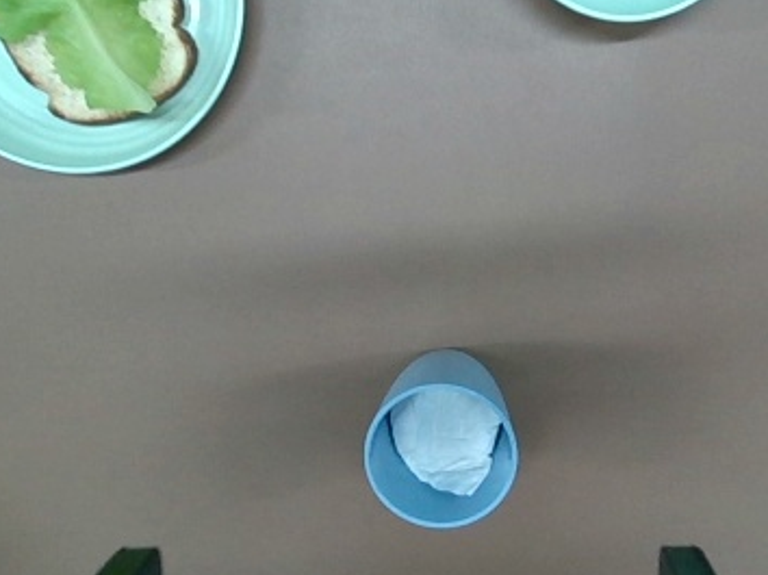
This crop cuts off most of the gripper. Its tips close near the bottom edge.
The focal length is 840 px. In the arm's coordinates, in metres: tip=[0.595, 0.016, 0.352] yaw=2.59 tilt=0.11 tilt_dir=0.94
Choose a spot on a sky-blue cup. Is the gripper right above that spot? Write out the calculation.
Sky-blue cup: at (404, 493)
Spot straight below the gripper: (455, 235)
Error right in the picture: about -0.028 m
Error up in the picture: about -0.126 m
Picture right, in the arm's axes = (cos(yaw), sin(yaw)) = (cos(2.59), sin(2.59)) = (-0.852, 0.524)
Picture up, in the arm's axes = (-sin(yaw), cos(yaw)) = (-0.524, -0.852)
Move = error right * picture right + error up * picture up = -0.028 * (-0.852, 0.524) + (-0.126) * (-0.524, -0.852) = (0.090, 0.093) m
Goal = tip + move = (0.595, 0.016) + (0.090, 0.093) = (0.685, 0.109) m
Distance to move = sqrt(0.090^2 + 0.093^2) = 0.129 m
Lined up (within 0.02 m)? 0.129 >= 0.02, so no
